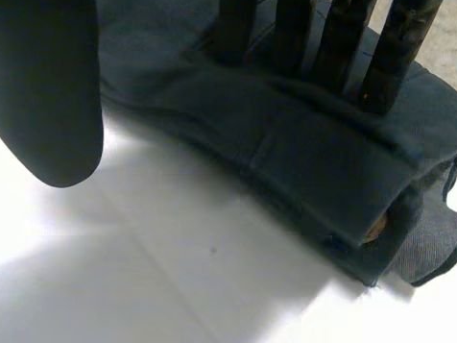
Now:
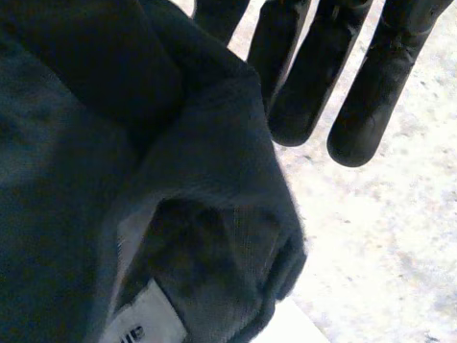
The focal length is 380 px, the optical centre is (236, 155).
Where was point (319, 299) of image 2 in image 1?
out of view
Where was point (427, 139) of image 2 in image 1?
out of view
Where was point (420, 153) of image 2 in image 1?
out of view
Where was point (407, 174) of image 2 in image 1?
out of view
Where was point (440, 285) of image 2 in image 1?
out of view
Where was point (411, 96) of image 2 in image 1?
out of view
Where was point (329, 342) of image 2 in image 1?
out of view
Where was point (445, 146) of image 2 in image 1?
out of view
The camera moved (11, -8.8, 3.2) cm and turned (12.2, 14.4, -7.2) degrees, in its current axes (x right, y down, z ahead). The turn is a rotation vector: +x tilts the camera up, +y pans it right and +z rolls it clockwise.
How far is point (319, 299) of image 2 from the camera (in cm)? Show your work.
In image 1: out of view, so can't triangulate
Depth ≈ 53.5 cm
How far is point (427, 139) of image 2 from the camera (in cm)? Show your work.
In image 1: out of view, so can't triangulate
Depth ≈ 49.0 cm
